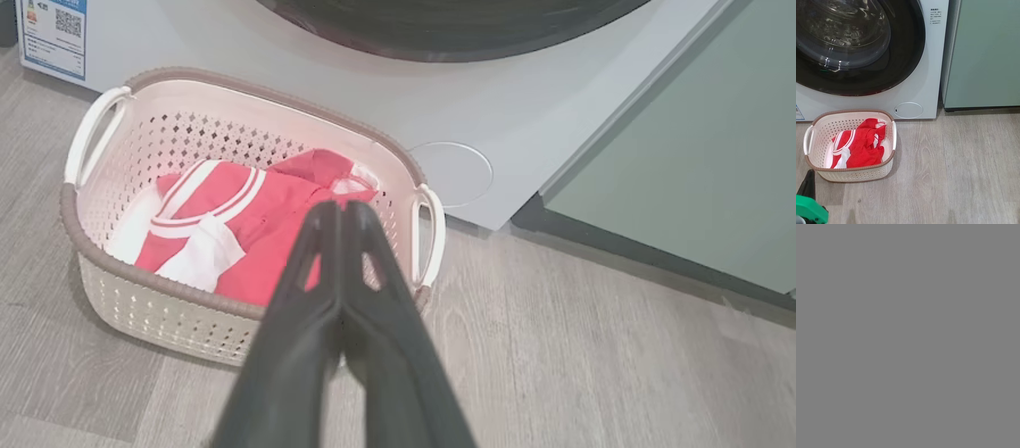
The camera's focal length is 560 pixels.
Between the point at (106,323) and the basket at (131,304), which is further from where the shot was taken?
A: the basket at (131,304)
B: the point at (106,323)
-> B
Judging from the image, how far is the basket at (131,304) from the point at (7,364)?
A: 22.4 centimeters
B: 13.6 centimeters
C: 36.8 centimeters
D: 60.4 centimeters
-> B
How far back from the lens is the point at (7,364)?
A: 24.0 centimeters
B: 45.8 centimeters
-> B
